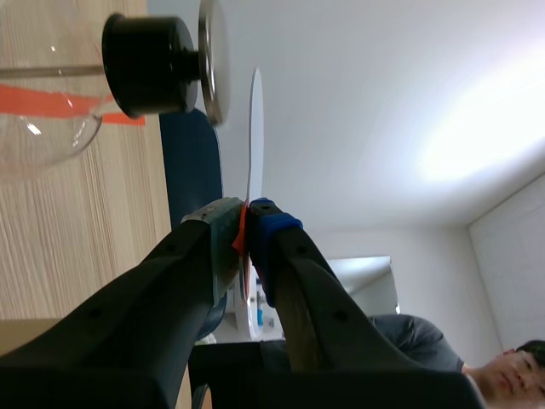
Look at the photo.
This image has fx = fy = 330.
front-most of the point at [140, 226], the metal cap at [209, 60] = the metal cap at [209, 60]
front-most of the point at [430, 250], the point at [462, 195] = the point at [462, 195]
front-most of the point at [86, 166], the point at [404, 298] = the point at [86, 166]
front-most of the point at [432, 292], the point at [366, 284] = the point at [432, 292]
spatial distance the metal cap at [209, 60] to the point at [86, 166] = 25cm
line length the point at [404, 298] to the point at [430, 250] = 48cm
